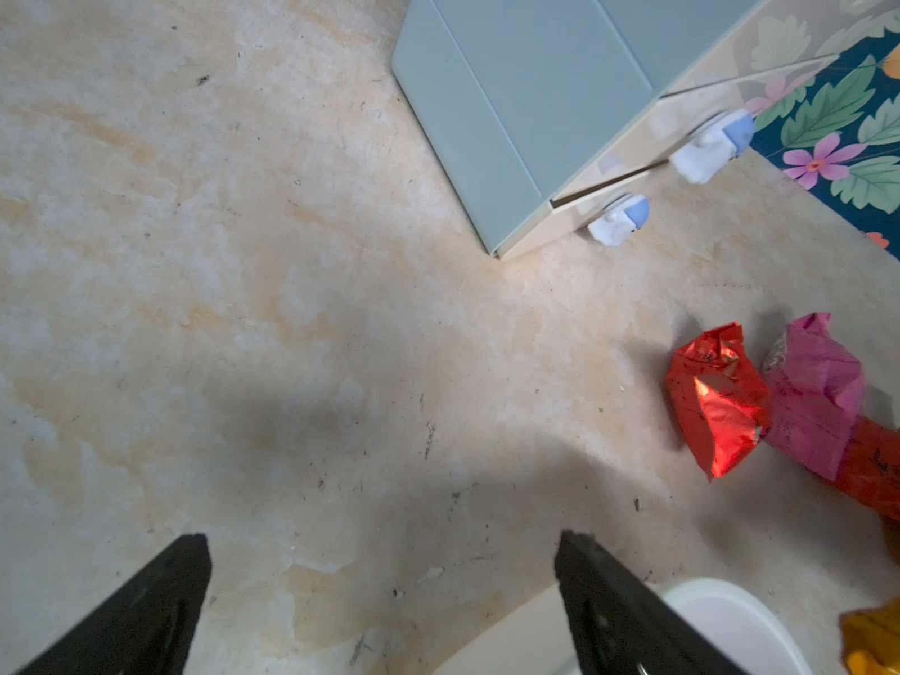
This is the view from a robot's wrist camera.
Relative to the hand, does the pink tea bag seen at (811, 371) fall on the left or right? Answer: right
Teleop check — nudging the hand 0.3m forward, would it still be short of the pink tea bag? Answer yes or no. Answer: no
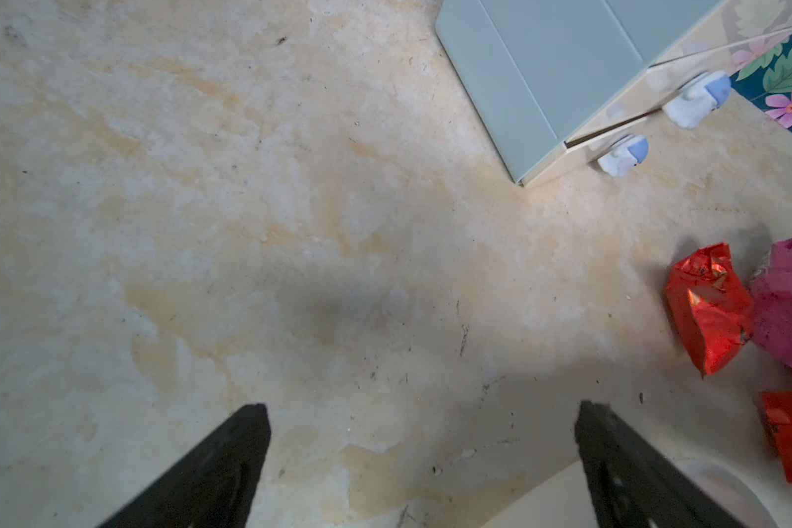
Relative to the hand, does the pink tea bag seen at (790, 287) fall on the left or right? Answer: right
Teleop check — nudging the hand 0.2m forward, would it still be short of the pink tea bag seen at (790, 287)? Answer yes or no. Answer: no
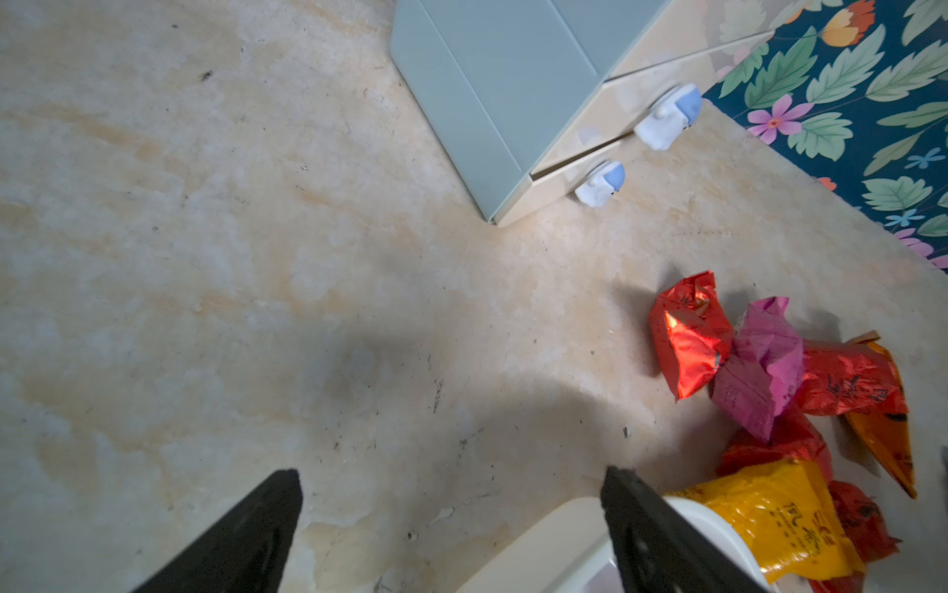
Relative to the hand, does the red tea bag seen at (692, 332) fall on the left or right? Answer: right
Teleop check — nudging the hand 0.26m forward, would it still be short of the red tea bag seen at (692, 332)? Answer yes or no. Answer: no
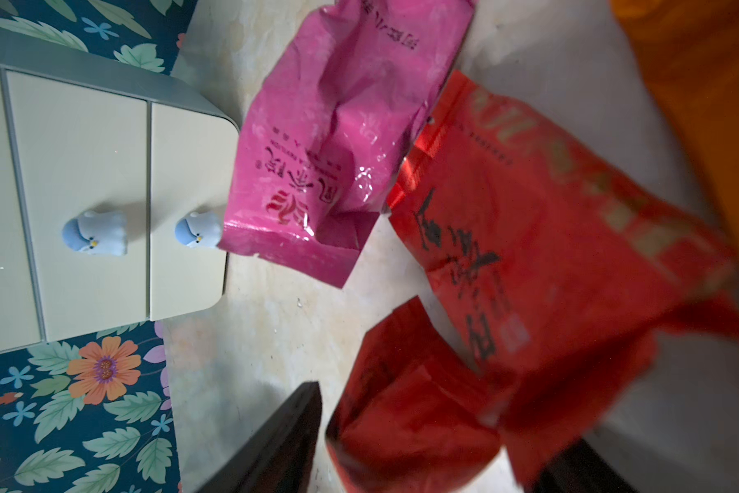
Relative to the hand, does the pink tea bag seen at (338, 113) fall on the left or right? Answer: left
Teleop check — nudging the hand 0.08m forward, would it still be short of the pink tea bag? Answer yes or no. Answer: no
